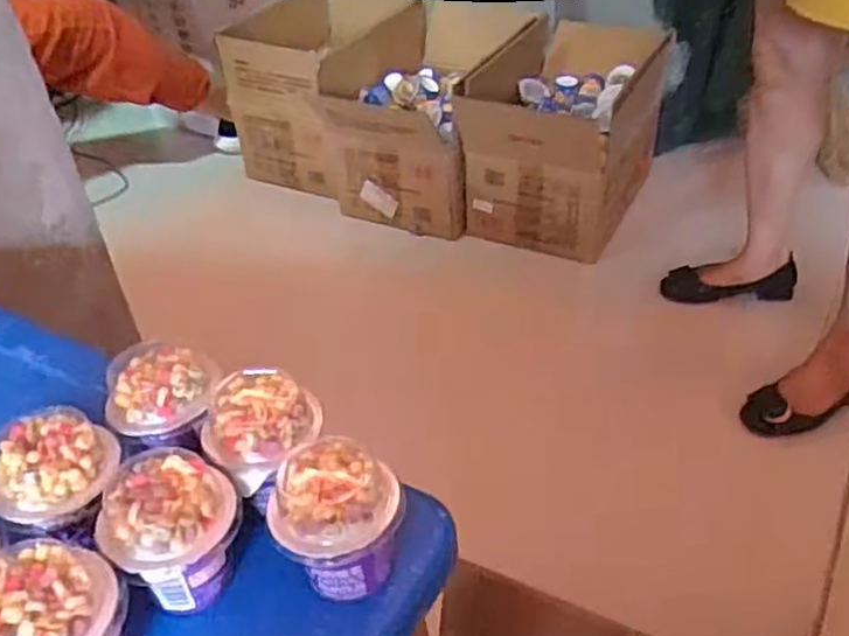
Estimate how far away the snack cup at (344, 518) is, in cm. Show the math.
Edge pixels: (335, 436), (335, 601)
Physical size ~ 8.9 cm
Size in the image = 601 - 436 = 165 px
Focal length ~ 790 px
Distance from the camera = focal length * physical size / size in the image = 790 * 8.9 / 165 = 42.6 cm
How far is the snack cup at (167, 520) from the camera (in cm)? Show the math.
Edge pixels: (169, 447), (170, 613)
Physical size ~ 8.9 cm
Size in the image = sqrt((170 - 169)**2 + (613 - 447)**2) = 166 px
Distance from the camera = focal length * physical size / size in the image = 790 * 8.9 / 166 = 42.4 cm
